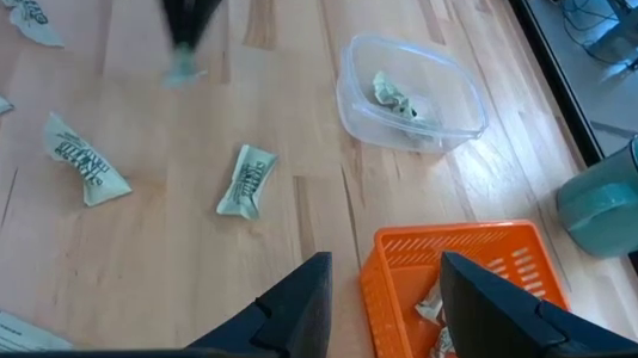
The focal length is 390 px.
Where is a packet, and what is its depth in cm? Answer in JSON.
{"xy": [67, 148], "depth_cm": 21.9}
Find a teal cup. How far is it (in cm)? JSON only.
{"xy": [632, 203], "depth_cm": 35.7}
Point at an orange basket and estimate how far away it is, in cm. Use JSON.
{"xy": [502, 245], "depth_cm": 32.5}
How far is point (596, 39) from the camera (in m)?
3.08
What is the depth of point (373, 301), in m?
0.26
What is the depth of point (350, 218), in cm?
30.7
